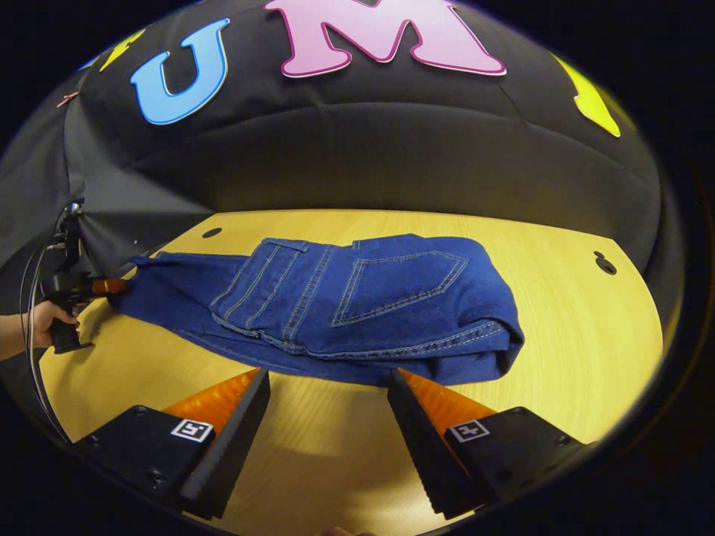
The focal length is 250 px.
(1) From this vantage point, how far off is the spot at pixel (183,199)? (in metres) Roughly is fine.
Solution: 0.56 metres
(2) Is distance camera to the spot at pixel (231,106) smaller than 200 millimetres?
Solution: no
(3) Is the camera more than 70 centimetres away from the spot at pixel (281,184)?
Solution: no
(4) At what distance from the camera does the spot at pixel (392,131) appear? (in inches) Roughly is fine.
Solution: 13 inches
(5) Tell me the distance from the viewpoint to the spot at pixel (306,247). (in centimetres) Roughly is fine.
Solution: 27 centimetres
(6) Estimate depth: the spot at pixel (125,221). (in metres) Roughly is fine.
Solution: 0.52 metres
